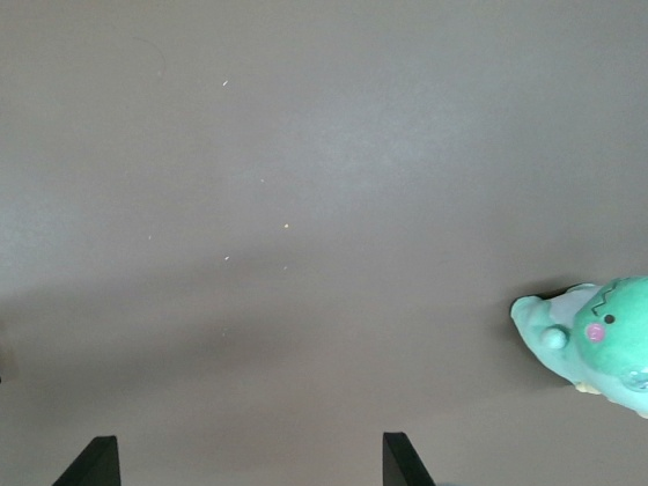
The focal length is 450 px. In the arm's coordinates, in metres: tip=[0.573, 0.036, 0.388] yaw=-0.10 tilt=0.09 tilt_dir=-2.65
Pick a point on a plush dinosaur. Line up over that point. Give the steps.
Plush dinosaur: pixel (587, 332)
Where the gripper would land: (292, 275)
Error right in the image ≈ 0.277 m
Error up in the image ≈ -0.033 m
Image right, in the arm's axes = (cos(yaw), sin(yaw)) = (cos(-0.10), sin(-0.10)) = (0.995, -0.100)
Image up, in the arm's axes = (-sin(yaw), cos(yaw)) = (0.100, 0.995)
Move = error right × image right + error up × image up = 0.277 × (0.995, -0.100) + (-0.033) × (0.100, 0.995) = (0.272, -0.061) m
Goal = tip + move = (0.573, 0.036) + (0.272, -0.061) = (0.845, -0.025) m
Distance to move = √(0.272² + (-0.061)²) = 0.279 m
Lined up already (within 0.02 m)? 0.279 ≥ 0.02, so no
